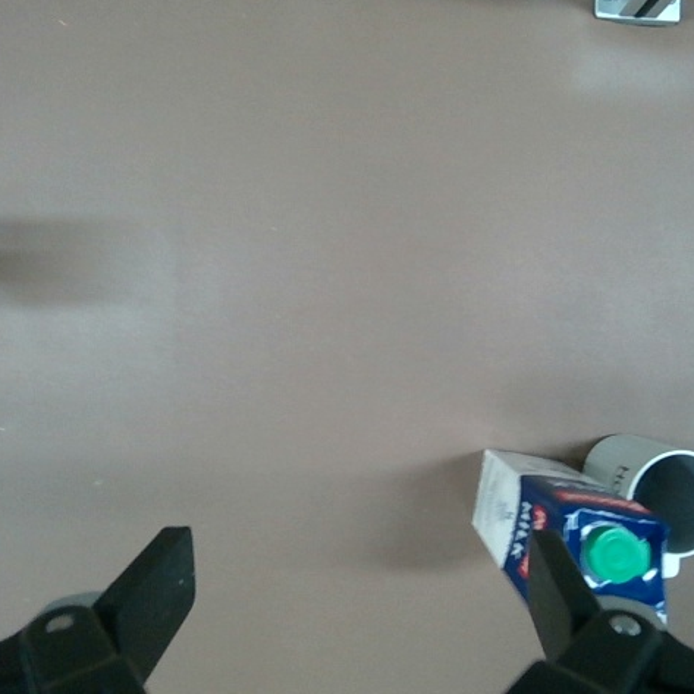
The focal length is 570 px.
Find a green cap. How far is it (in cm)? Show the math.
Pixel: (618, 555)
Edges: (587, 539), (644, 571)
Span in pixels = √((644 − 587)² + (571 − 539)²) = 65 px
Real span ≈ 3.7 cm
Distance = focal length × real span ÷ span in pixels = 570 × 3.7 ÷ 65 = 32.4 cm
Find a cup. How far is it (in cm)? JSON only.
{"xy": [677, 481], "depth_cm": 49.7}
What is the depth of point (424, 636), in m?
0.521
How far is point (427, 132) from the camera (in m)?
0.517
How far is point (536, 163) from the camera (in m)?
0.523
